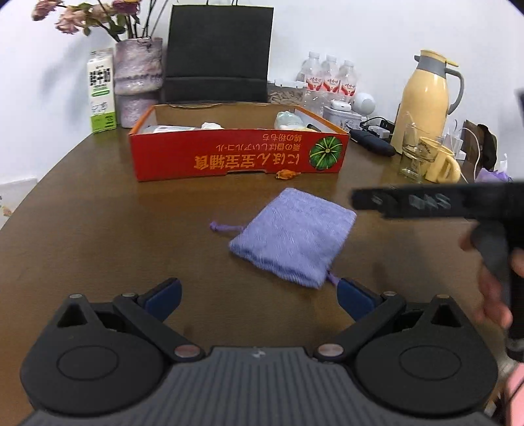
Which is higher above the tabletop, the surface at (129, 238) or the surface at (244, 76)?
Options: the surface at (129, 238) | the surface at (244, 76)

the surface at (244, 76)

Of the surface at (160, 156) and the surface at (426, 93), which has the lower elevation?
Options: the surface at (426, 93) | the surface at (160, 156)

the surface at (160, 156)

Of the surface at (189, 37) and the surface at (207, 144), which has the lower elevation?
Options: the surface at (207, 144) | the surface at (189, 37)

the surface at (207, 144)

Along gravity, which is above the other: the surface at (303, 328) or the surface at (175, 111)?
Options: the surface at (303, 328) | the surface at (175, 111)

the surface at (175, 111)

